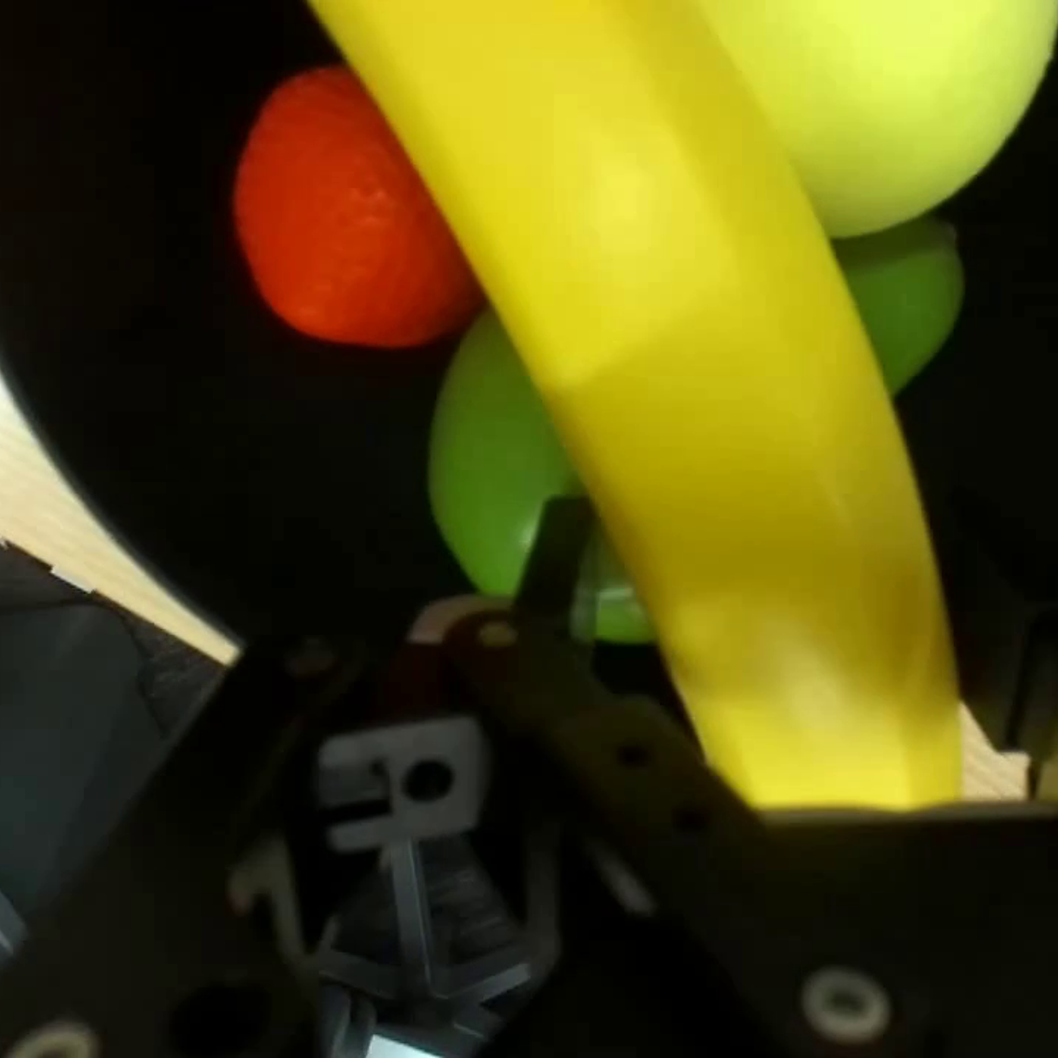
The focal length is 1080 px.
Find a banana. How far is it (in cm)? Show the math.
Location: (704, 346)
Edges: (564, 436), (845, 287)
Size in pixels = sqrt((845 - 564)**2 + (436 - 287)**2) = 318 px
Real size ~ 3.9 cm
Depth = focal length * real size / size in pixels = 1080 * 3.9 / 318 = 13.2 cm
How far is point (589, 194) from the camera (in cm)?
12.1
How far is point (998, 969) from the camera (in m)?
0.078
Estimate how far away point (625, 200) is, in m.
0.121
